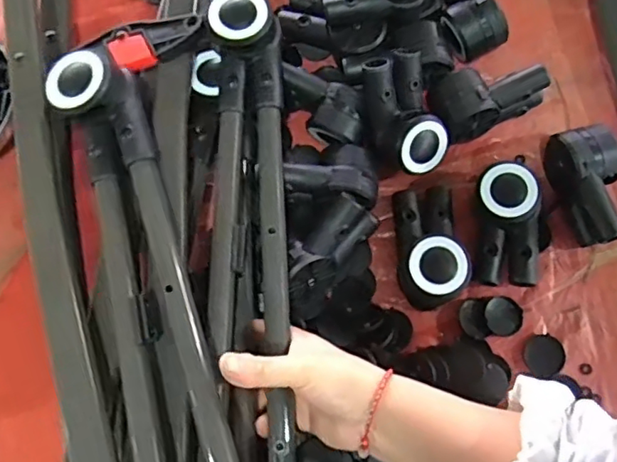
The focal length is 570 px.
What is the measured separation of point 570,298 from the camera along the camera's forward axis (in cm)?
49.1

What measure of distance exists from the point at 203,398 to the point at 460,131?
1.006ft

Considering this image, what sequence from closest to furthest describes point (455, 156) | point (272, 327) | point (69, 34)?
1. point (272, 327)
2. point (455, 156)
3. point (69, 34)

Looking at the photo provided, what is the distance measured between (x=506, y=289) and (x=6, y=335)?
44.6 cm

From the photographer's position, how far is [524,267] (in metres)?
0.474

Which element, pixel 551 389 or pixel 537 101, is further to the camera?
pixel 537 101

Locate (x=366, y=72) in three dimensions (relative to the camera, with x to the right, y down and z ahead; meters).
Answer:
(0.050, -0.134, 0.467)

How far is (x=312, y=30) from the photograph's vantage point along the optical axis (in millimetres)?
528

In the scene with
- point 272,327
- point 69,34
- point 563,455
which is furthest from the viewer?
point 69,34

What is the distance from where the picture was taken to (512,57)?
21.16 inches

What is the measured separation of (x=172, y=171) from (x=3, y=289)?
0.681 ft

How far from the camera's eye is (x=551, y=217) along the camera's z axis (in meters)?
0.512

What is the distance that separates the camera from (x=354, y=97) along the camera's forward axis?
0.494 meters

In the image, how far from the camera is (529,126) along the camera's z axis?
524 millimetres

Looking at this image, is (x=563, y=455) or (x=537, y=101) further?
(x=537, y=101)

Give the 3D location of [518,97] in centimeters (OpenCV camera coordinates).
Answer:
(18.8, -12.0, 47.9)

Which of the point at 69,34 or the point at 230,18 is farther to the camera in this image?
the point at 69,34

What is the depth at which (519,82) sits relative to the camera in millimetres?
474

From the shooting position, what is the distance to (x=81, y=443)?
41.4 centimetres

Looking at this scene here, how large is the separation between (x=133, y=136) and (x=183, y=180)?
0.166 ft

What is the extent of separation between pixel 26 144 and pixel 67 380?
19.2 cm

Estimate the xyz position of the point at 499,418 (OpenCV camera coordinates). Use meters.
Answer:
(0.128, 0.124, 0.375)

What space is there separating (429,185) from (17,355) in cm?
39.8
